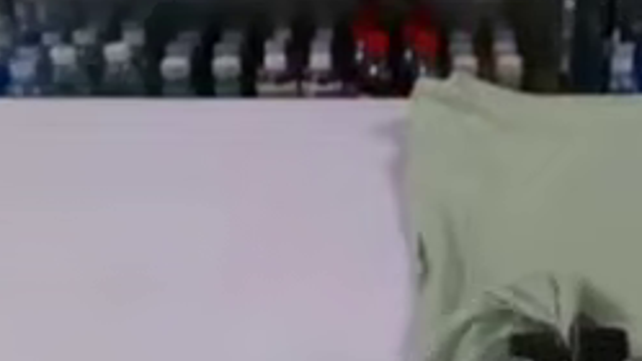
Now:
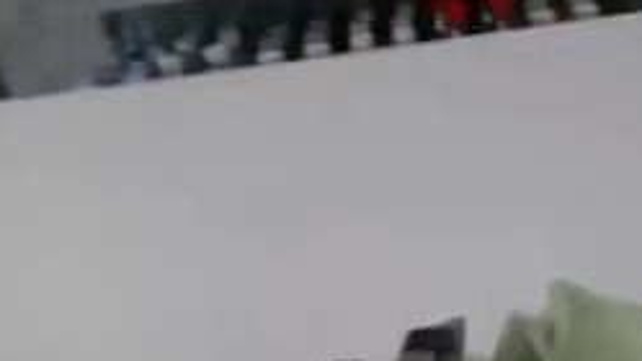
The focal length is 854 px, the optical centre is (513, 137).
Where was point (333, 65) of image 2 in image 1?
[242, 105]
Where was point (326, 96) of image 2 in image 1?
[229, 141]
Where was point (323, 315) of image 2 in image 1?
out of view
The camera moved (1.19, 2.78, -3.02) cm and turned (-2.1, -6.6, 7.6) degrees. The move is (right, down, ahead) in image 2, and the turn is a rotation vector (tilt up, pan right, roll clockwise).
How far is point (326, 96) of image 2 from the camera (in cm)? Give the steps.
Match in image 1: (229, 141)
Lens distortion: small
With the camera's turn undone = (229, 141) rotated by (2.1, 6.6, -7.6) degrees = (335, 140)
Shift in y = 140 − 96 = 44 px
Pixels from centre = 140 − 137 = 3 px
Depth = (focal length × move down − pixels from centre × move ahead) ÷ shift = (854 × 2.78 − 3 × (-3.02)) ÷ 44 = (2374.12 − (-9.06)) ÷ 44 = 2383.18 ÷ 44 = 54.2 cm
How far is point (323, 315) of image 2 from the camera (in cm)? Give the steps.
Match in image 1: out of view, so can't triangulate
Estimated depth ≈ 35.5 cm
